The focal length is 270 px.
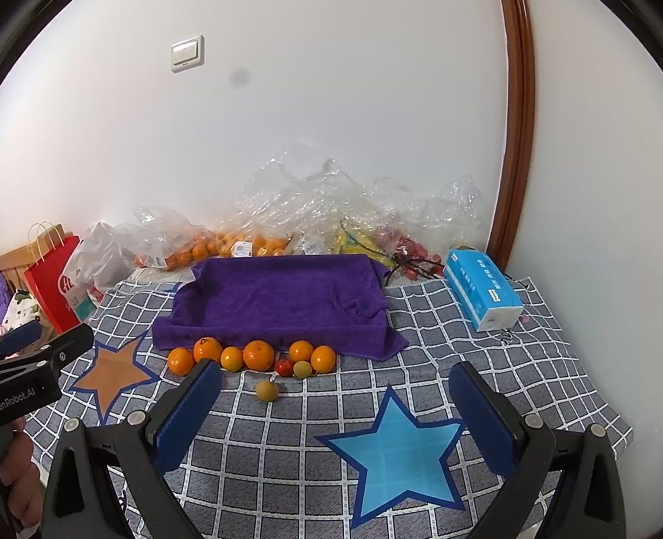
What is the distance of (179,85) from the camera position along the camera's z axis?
453 millimetres

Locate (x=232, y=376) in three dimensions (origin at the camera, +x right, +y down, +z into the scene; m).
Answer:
(-0.134, 0.142, 0.325)

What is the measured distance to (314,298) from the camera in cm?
46.9

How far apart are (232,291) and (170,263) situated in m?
0.20

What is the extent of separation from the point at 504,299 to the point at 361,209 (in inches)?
12.84

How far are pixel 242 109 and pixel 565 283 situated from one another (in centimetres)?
79.9

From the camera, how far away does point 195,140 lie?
535 mm

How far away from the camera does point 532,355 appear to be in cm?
31.8

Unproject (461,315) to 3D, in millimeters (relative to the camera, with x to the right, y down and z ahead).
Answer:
(217, 74, 407)

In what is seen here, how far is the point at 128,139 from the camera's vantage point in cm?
50.0

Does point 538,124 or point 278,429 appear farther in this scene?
point 538,124

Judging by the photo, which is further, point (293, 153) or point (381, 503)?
point (293, 153)

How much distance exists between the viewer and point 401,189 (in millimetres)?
607

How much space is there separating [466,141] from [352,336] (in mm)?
540

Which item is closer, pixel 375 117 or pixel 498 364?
pixel 498 364

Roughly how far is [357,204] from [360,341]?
293 millimetres

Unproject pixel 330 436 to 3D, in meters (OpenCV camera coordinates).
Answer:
(-0.001, 0.182, 0.254)

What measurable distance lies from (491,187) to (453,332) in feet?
1.49

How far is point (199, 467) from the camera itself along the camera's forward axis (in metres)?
0.21

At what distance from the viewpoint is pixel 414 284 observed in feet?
1.67

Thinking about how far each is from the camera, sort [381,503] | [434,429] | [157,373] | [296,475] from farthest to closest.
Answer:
[157,373], [434,429], [296,475], [381,503]

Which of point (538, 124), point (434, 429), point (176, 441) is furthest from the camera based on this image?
point (538, 124)

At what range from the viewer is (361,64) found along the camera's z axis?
461 mm
